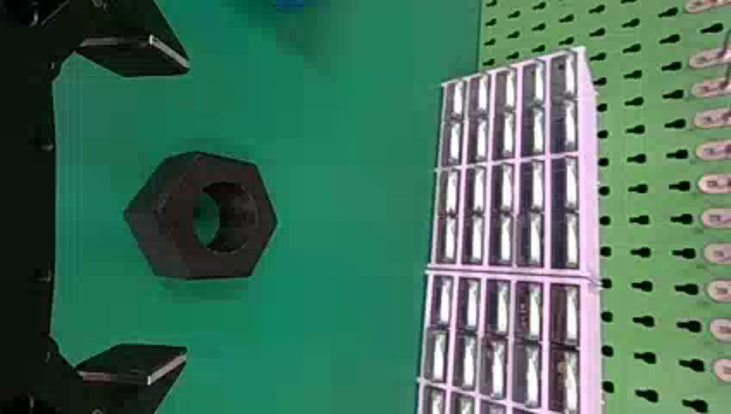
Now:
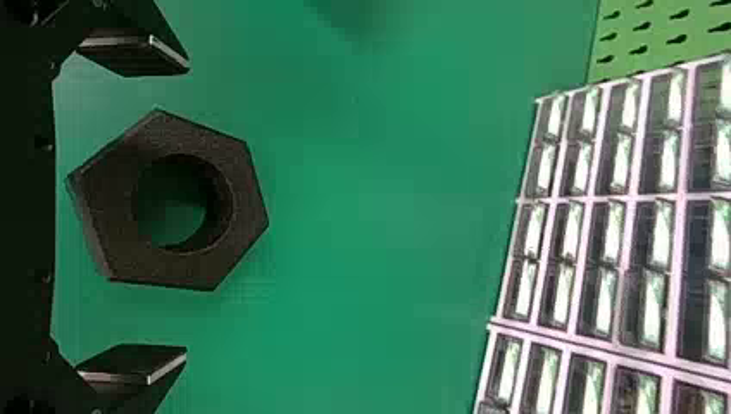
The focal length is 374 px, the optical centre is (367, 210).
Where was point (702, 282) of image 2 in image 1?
[563, 215]
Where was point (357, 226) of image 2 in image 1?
[325, 211]
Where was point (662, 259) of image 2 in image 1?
[539, 203]
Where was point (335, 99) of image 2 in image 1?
[296, 112]
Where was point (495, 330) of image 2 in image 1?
[432, 273]
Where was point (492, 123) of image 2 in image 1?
[411, 110]
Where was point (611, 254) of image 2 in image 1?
[507, 204]
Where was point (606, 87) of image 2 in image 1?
[492, 73]
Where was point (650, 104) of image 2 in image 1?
[524, 87]
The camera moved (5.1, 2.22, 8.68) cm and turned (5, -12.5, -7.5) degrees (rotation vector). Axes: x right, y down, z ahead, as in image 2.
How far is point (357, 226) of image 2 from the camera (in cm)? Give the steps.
Match in image 1: (325, 211)
Lens distortion: small
With the camera's turn undone = (325, 211) rotated by (-5, 12.5, 7.5) degrees = (405, 244)
Disparity in x = 405 - 357 = 48 px
Pixels from centre = 405 - 367 = 38 px
Depth = (focal length · move right - pixels from centre · move ahead) / disparity = (374 · 5.1 - 38 · 8.68) / 48 = (1907.4 - 329.84) / 48 = 1577.56 / 48 = 32.9 cm
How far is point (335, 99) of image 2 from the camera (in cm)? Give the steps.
Match in image 1: (296, 112)
Lens distortion: small
With the camera's turn undone = (296, 112) rotated by (-5, 12.5, 7.5) degrees = (390, 144)
Disparity in x = 390 - 335 = 55 px
Pixels from centre = 390 - 367 = 23 px
Depth = (focal length · move right - pixels from centre · move ahead) / disparity = (374 · 5.1 - 23 · 8.68) / 55 = (1907.4 - 199.64) / 55 = 1707.76 / 55 = 31.1 cm
